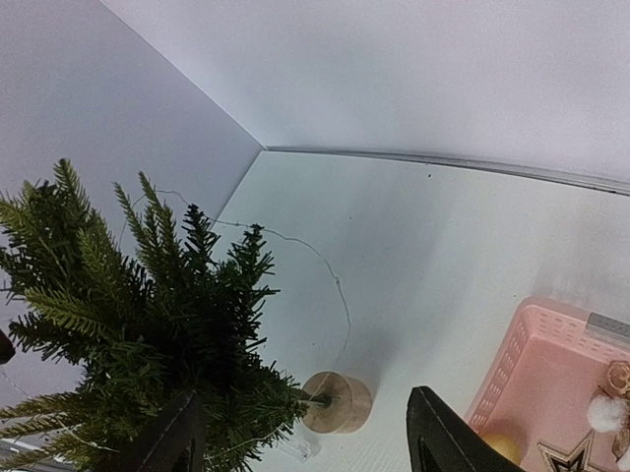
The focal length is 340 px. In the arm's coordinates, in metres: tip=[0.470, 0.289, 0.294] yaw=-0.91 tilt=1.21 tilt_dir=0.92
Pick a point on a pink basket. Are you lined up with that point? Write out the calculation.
Pink basket: at (507, 369)
Going straight down, the gripper lands at: (469, 430)
Error right in the image ≈ 0.053 m
Error up in the image ≈ 0.047 m
Image right, in the arm's axes = (cos(yaw), sin(yaw)) = (cos(-0.91), sin(-0.91)) = (0.614, -0.790)
Image up, in the arm's axes = (-sin(yaw), cos(yaw)) = (0.790, 0.614)
Move = error right × image right + error up × image up = 0.053 × (0.614, -0.790) + 0.047 × (0.790, 0.614) = (0.070, -0.013) m
Goal = tip + move = (0.470, 0.289) + (0.070, -0.013) = (0.540, 0.276) m
Distance to move = √(0.070² + (-0.013)²) = 0.071 m
Lined up (within 0.02 m)? 0.071 ≥ 0.02, so no
